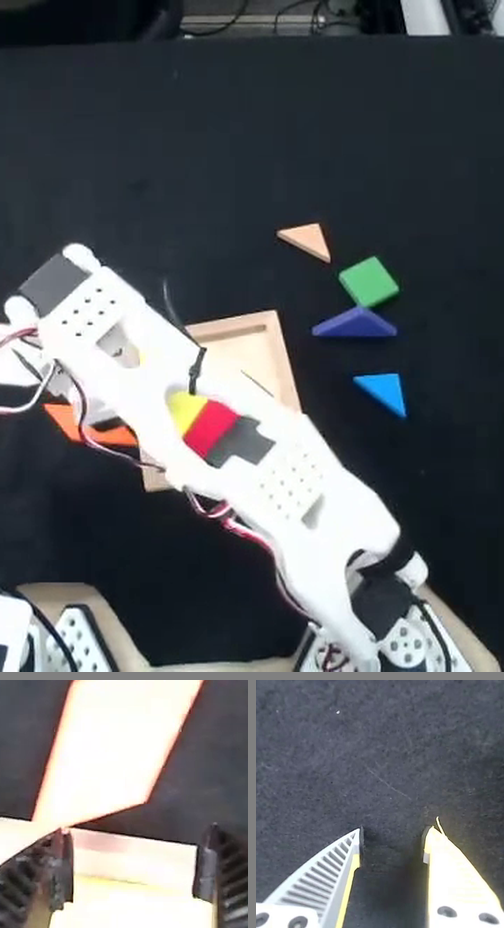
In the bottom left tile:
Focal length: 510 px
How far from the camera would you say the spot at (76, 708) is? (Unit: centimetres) about 12.5 centimetres
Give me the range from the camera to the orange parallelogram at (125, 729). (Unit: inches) about 5.0 inches
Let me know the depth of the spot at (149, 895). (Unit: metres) about 0.157 metres
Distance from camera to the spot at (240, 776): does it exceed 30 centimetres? nope
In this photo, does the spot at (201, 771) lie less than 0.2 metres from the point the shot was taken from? yep
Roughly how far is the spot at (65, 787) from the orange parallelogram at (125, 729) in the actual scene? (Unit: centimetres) about 2.4 centimetres
